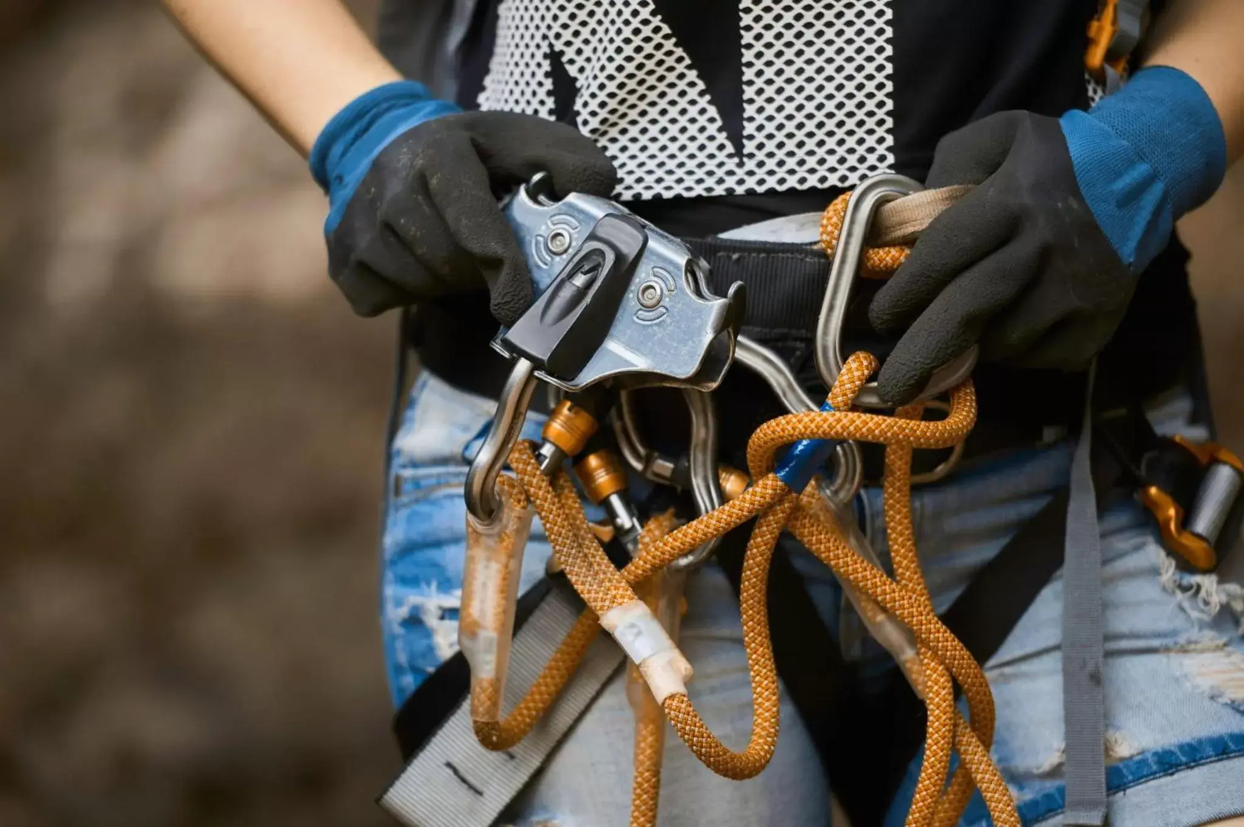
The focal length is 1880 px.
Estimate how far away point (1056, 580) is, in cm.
89.7
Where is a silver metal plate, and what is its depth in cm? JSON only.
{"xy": [649, 307], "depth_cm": 77.2}
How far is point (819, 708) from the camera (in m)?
0.884
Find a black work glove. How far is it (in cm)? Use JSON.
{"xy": [1003, 261], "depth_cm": 77.2}
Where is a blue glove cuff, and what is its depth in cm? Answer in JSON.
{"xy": [1147, 158], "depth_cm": 81.7}
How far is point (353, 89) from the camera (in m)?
0.908
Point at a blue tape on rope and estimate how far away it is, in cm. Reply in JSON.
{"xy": [805, 459], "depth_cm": 77.2}
